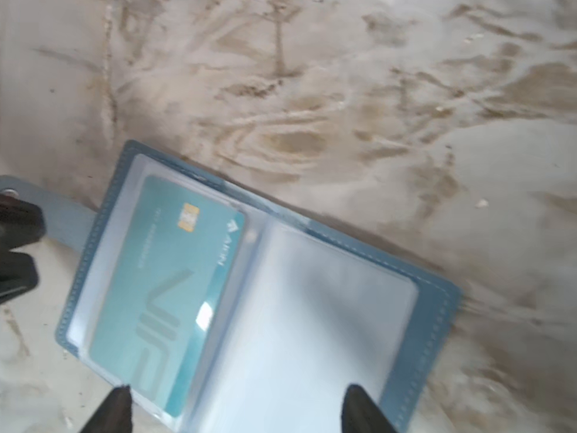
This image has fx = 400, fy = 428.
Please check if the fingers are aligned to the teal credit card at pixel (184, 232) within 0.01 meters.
No
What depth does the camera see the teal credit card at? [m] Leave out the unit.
0.174
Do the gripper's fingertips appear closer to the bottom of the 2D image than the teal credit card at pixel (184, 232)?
Yes
